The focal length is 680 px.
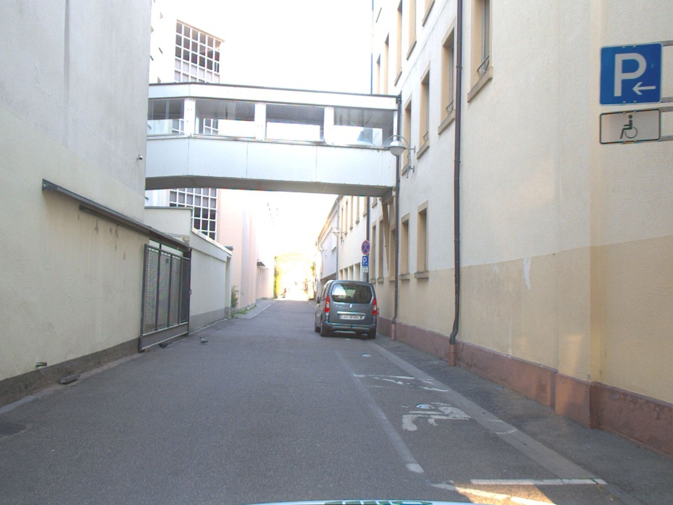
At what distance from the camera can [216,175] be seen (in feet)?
66.5

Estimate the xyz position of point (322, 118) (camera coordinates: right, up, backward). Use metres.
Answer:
(-0.45, 4.26, -22.74)

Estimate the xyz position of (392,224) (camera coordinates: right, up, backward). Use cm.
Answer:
(187, 91, -2274)

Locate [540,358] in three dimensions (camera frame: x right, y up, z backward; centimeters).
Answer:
(257, -127, -856)

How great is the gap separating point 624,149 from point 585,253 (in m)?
2.38

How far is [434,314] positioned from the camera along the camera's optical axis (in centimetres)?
1533

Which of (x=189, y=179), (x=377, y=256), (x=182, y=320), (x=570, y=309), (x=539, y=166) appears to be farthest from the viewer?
(x=377, y=256)

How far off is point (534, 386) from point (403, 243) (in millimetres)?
11354

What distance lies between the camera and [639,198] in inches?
243

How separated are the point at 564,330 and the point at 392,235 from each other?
15.1 metres

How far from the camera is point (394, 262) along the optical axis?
73.6 ft

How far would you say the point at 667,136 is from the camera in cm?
468

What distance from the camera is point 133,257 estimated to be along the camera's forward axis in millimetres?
12301

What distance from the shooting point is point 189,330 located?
18.8 m

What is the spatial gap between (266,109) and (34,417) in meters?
14.8

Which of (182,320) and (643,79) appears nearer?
(643,79)

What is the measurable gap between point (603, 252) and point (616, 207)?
0.46 meters

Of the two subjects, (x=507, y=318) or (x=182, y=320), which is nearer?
(x=507, y=318)

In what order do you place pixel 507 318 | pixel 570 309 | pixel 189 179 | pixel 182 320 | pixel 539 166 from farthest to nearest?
pixel 189 179 → pixel 182 320 → pixel 507 318 → pixel 539 166 → pixel 570 309

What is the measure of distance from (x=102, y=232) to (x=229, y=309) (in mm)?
21603

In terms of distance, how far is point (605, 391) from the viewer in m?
6.67

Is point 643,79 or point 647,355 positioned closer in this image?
point 643,79

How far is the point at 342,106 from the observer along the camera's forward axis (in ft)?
67.9
